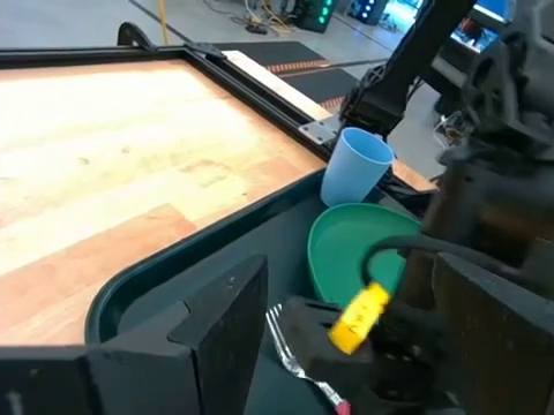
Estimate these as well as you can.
1. Panning which way, left or right, would be sensible if you want the blue cup centred in the shot?
1: right
2: left
1
2. Which direction, right or left, would you tug the blue cup to get it farther from the middle of the image?
1: right
2: left
1
